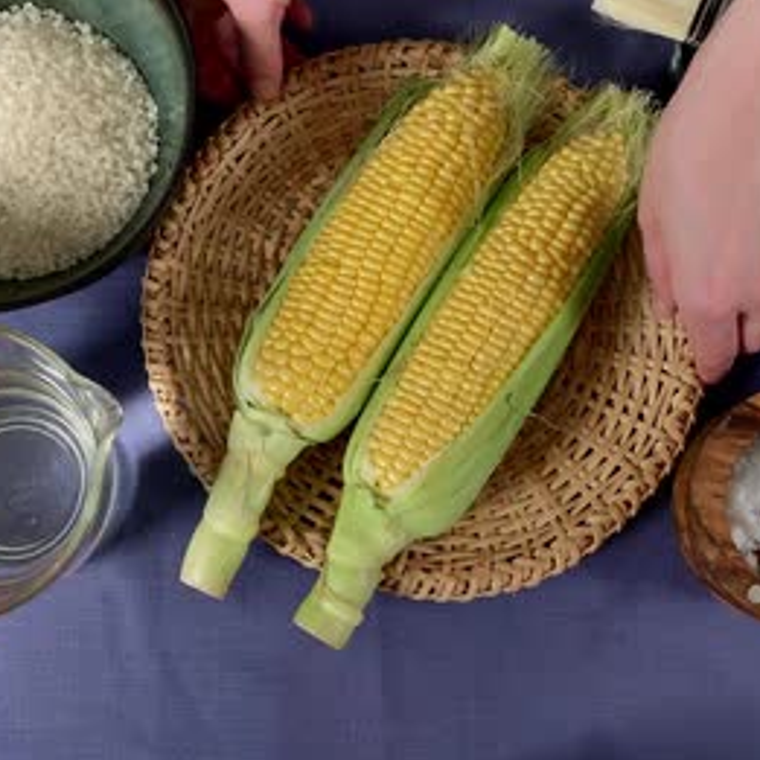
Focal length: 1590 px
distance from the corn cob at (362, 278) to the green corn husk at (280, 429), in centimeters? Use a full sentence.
As the crow flies, the corn cob at (362, 278) to the green corn husk at (280, 429) is 6.6 cm.

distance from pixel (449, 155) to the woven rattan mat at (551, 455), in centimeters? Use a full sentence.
As the crow flies, pixel (449, 155) to the woven rattan mat at (551, 455) is 12.7 cm.

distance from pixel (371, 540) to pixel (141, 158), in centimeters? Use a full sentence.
As the crow flies, pixel (371, 540) to pixel (141, 158) is 17.3 cm.

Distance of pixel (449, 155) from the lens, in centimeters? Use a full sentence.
The camera is separated from pixel (449, 155) by 61.7 cm.

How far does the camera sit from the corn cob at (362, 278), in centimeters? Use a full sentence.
From where the picture was taken, the corn cob at (362, 278) is about 60.9 cm away.

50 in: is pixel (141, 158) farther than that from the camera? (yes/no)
No.

